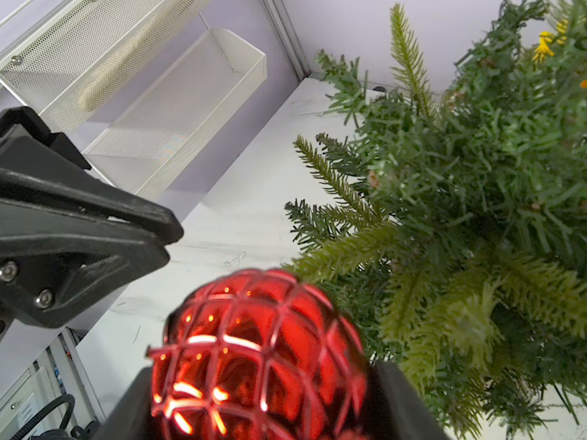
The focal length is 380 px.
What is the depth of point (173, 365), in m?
0.073
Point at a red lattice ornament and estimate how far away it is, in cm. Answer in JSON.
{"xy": [261, 368], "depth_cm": 6.9}
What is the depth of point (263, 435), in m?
0.065
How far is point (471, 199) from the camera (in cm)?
18.1
